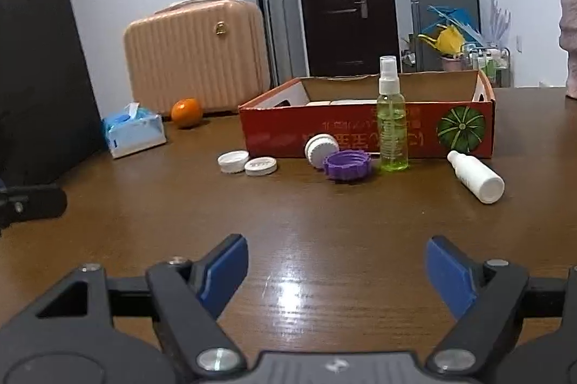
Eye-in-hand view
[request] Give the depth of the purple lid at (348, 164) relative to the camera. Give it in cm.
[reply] 44 centimeters.
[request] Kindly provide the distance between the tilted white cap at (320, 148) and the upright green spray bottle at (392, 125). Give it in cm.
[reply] 9 centimeters.
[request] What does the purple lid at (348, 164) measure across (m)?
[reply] 0.06 meters.
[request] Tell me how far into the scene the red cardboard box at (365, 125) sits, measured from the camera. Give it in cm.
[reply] 49 centimeters.
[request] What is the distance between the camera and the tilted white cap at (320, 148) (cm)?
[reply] 47 centimeters.
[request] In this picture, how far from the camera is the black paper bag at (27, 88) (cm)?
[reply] 51 centimeters.
